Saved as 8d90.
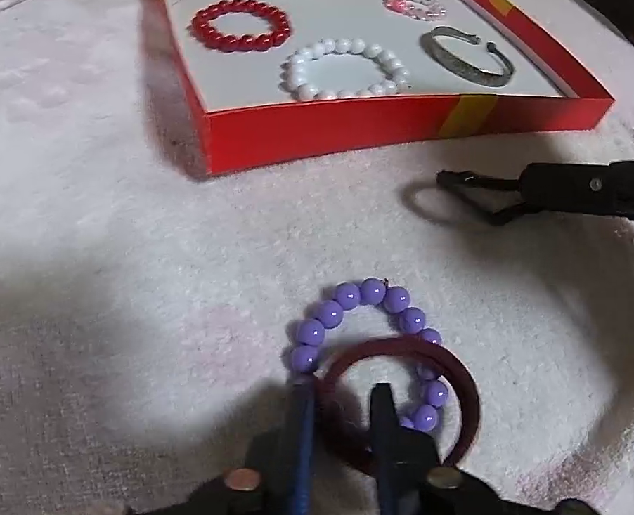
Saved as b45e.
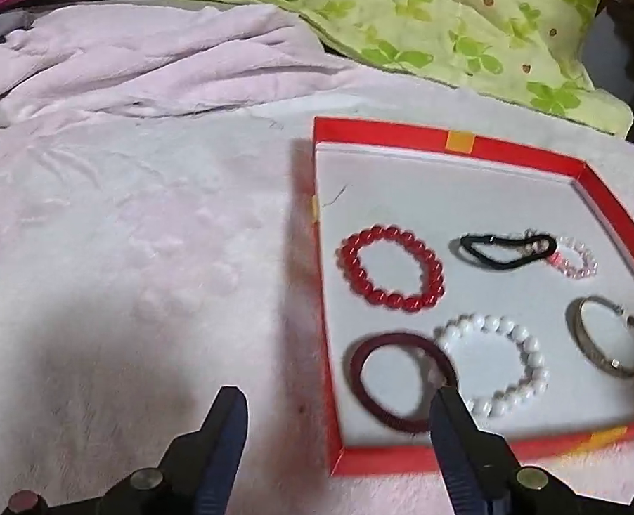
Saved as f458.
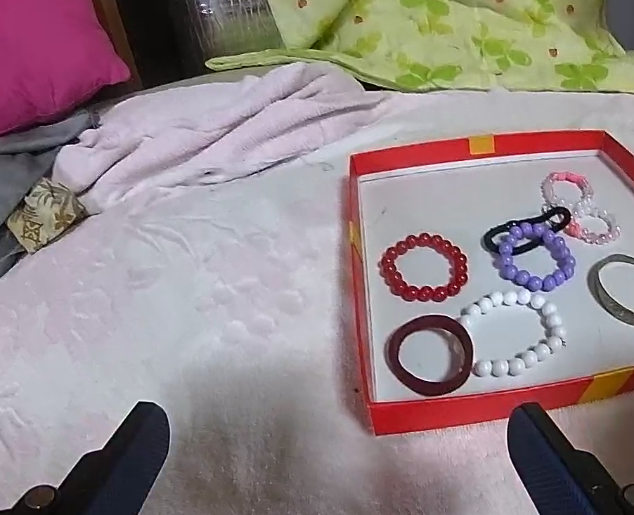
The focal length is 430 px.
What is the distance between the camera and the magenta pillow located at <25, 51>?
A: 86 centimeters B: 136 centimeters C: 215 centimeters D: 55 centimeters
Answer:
D
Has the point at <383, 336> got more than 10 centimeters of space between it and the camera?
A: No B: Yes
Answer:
B
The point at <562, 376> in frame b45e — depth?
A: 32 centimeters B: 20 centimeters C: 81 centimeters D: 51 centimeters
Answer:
B
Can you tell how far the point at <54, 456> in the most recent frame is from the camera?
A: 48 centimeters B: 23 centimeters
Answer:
B
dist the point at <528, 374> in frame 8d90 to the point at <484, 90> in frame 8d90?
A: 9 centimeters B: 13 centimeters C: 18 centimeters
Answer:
C
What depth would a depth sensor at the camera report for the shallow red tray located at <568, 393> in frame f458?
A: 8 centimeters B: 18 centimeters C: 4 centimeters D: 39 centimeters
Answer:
B
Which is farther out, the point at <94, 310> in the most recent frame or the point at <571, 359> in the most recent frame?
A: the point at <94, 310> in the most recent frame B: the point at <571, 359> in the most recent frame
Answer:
A
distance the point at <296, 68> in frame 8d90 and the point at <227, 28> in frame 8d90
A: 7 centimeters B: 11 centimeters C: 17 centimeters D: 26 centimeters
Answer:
A
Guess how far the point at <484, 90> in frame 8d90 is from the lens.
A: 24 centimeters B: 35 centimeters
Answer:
A
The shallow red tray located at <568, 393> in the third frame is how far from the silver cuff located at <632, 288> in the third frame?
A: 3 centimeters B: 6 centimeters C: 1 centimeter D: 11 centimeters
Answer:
D
